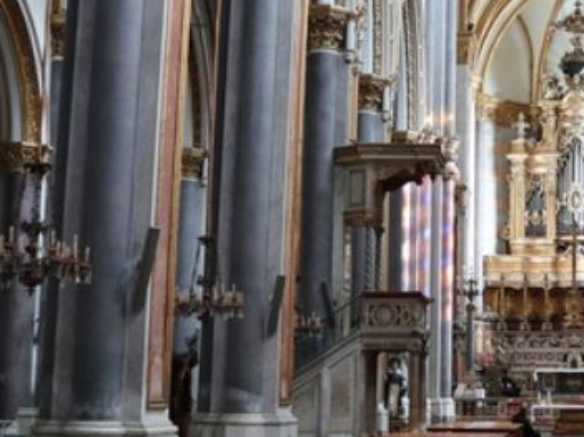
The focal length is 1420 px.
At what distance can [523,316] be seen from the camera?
4347 cm

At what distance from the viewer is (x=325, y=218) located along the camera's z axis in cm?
2113

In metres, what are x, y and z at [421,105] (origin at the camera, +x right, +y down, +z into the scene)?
(2.93, -2.56, 32.30)

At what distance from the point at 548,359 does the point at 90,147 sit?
1261 inches

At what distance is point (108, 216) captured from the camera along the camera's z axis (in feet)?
37.3

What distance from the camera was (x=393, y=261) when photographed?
3056 cm

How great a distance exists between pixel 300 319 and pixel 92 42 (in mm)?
9321

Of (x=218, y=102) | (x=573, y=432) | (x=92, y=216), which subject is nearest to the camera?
(x=92, y=216)

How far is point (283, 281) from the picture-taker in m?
15.9

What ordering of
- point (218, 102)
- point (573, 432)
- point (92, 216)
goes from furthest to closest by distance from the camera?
point (573, 432) → point (218, 102) → point (92, 216)

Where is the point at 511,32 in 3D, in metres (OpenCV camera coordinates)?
(7.68, -6.56, 49.54)

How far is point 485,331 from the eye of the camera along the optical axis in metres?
43.0

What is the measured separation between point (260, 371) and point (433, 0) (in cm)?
1946

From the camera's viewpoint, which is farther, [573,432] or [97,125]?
[573,432]

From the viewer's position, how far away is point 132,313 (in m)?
11.5

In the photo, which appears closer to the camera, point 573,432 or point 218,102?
point 218,102

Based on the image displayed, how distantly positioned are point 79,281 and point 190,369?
12169 millimetres

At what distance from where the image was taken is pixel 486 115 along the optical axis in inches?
1897

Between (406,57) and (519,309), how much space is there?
14063 millimetres

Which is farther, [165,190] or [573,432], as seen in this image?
[573,432]

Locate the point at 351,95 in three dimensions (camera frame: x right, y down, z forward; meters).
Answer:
(0.94, -1.92, 22.30)

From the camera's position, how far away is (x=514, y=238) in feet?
151

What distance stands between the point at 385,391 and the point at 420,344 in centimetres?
394
